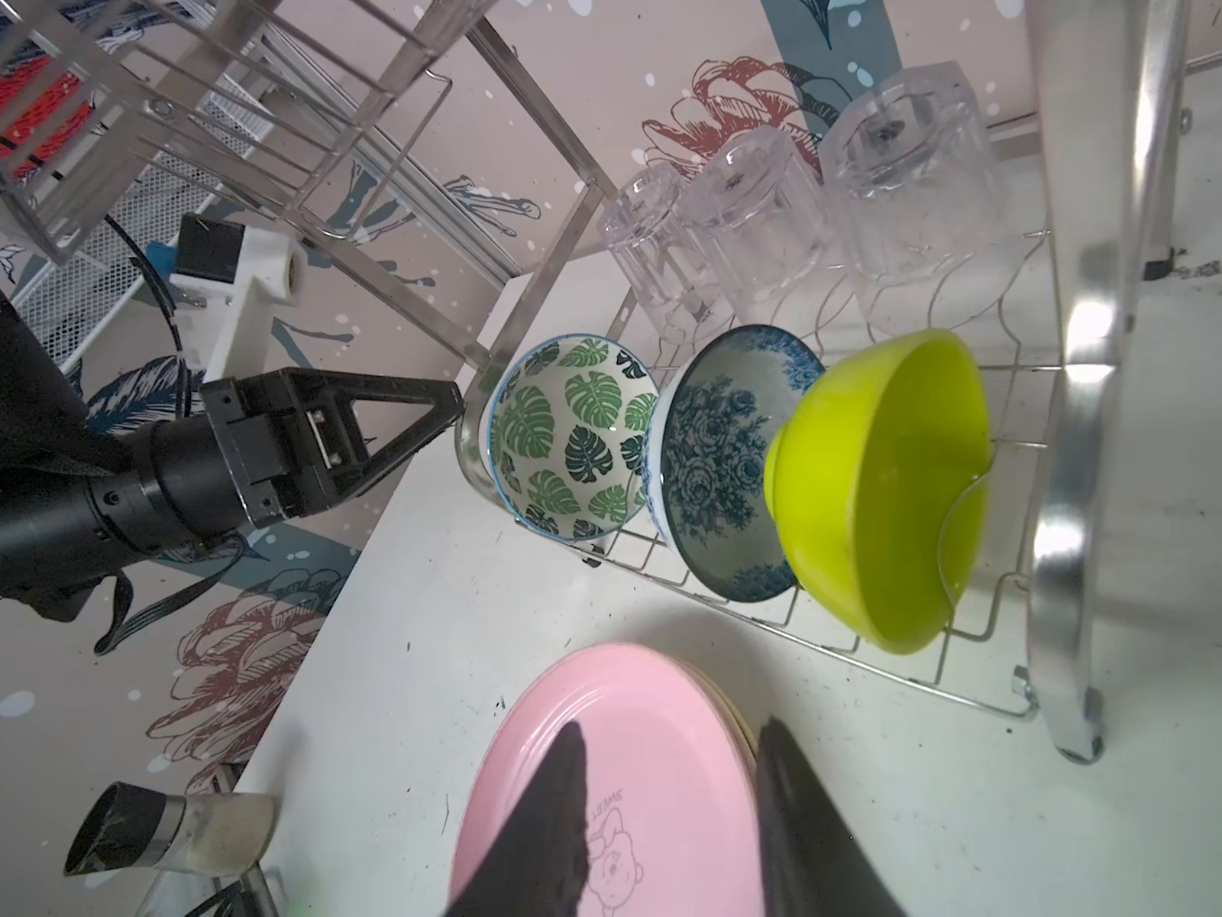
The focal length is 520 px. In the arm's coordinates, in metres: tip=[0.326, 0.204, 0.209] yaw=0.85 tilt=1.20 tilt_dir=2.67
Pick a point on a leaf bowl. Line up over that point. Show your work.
Leaf bowl: pixel (568, 429)
Where the gripper would land: (913, 818)
Gap right in the image ~ -0.152 m
Gap up in the image ~ 0.217 m
Image right, in the arm's axes = (cos(yaw), sin(yaw)) = (cos(0.85), sin(0.85)) = (0.660, 0.751)
Image up, in the arm's axes = (-sin(yaw), cos(yaw)) = (-0.751, 0.660)
Move = gap right * image right + gap up * image up = -0.152 * (0.660, 0.751) + 0.217 * (-0.751, 0.660) = (-0.263, 0.029) m
Goal = tip + move = (0.326, 0.204) + (-0.263, 0.029) = (0.063, 0.233) m
Length of the move = sqrt((-0.263)**2 + 0.029**2) = 0.265 m
Lined up to begin with (within 0.02 m)? 0.265 >= 0.02, so no
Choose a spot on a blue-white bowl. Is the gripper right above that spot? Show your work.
Blue-white bowl: pixel (727, 461)
Where the gripper would land: (913, 818)
Gap right in the image ~ -0.039 m
Gap up in the image ~ 0.152 m
Image right, in the arm's axes = (cos(yaw), sin(yaw)) = (cos(0.85), sin(0.85)) = (0.660, 0.751)
Image up, in the arm's axes = (-sin(yaw), cos(yaw)) = (-0.751, 0.660)
Move = gap right * image right + gap up * image up = -0.039 * (0.660, 0.751) + 0.152 * (-0.751, 0.660) = (-0.140, 0.071) m
Goal = tip + move = (0.326, 0.204) + (-0.140, 0.071) = (0.186, 0.275) m
Length of the move = sqrt((-0.140)**2 + 0.071**2) = 0.157 m
Lined up (within 0.02 m)? 0.157 >= 0.02, so no
